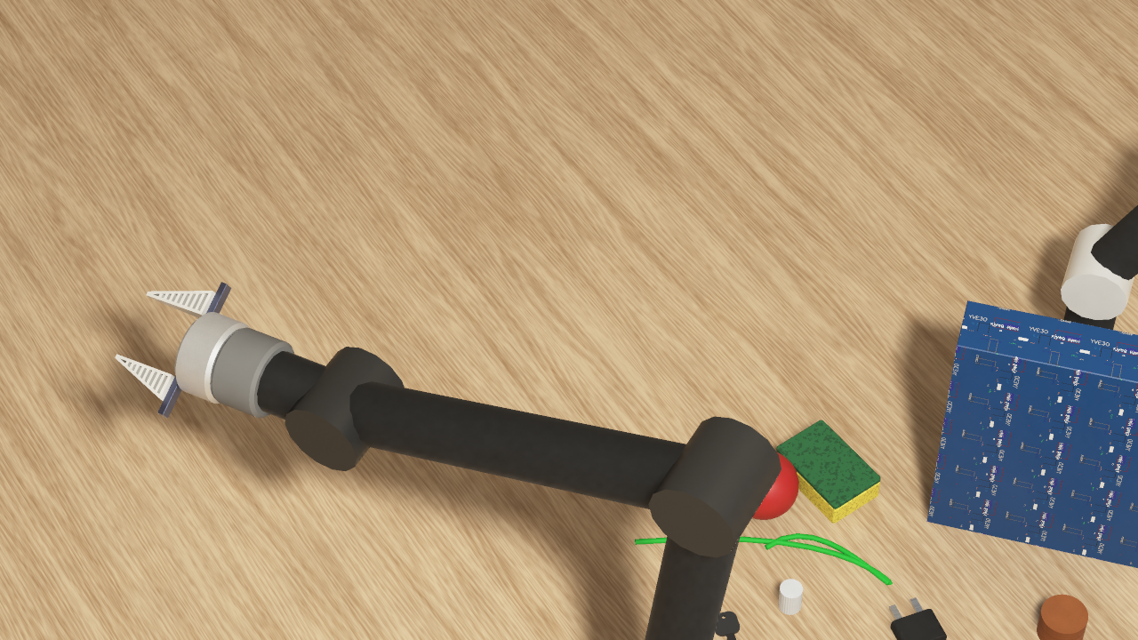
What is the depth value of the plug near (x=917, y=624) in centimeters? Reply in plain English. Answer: The photo places the plug near (x=917, y=624) at a depth of 218 cm.
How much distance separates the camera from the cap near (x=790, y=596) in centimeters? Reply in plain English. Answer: The cap near (x=790, y=596) appears at a camera distance of 218 cm.
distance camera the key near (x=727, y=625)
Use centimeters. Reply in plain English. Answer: Along the camera's viewing axis, the key near (x=727, y=625) is 219 cm out.
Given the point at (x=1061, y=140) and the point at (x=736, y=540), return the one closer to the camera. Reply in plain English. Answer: Out of the point at (x=1061, y=140) and the point at (x=736, y=540), closest to the camera is the point at (x=736, y=540).
